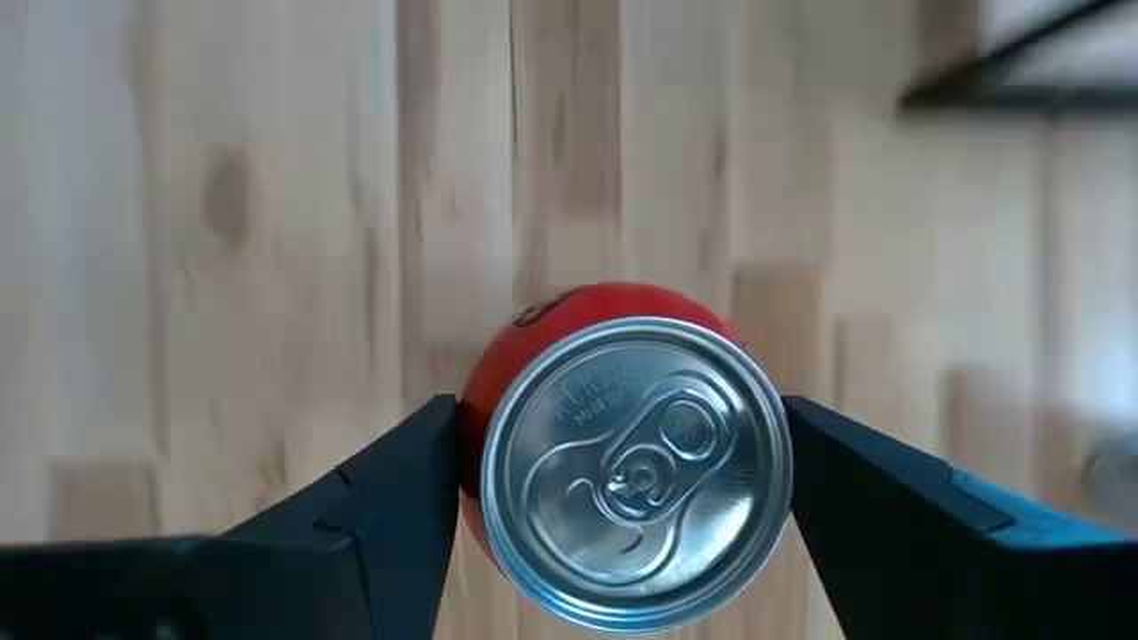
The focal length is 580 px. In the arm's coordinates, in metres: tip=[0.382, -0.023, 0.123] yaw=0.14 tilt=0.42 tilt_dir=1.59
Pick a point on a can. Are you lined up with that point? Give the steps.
Can: at (626, 436)
Going straight down, the gripper lands at: (637, 420)
Error right in the picture ≈ -0.004 m
Error up in the picture ≈ 0.000 m
Picture right, in the arm's axes = (cos(yaw), sin(yaw)) = (cos(0.14), sin(0.14)) = (0.990, 0.140)
Picture up, in the arm's axes = (-sin(yaw), cos(yaw)) = (-0.140, 0.990)
Move = error right * picture right + error up * picture up = -0.004 * (0.990, 0.140) + 0.000 * (-0.140, 0.990) = (-0.004, -0.001) m
Target = tip + move = (0.382, -0.023) + (-0.004, -0.001) = (0.378, -0.024) m
Length of the move = sqrt((-0.004)^2 + (-0.001)^2) = 0.004 m
Lined up (within 0.02 m)? 0.004 < 0.02, so yes
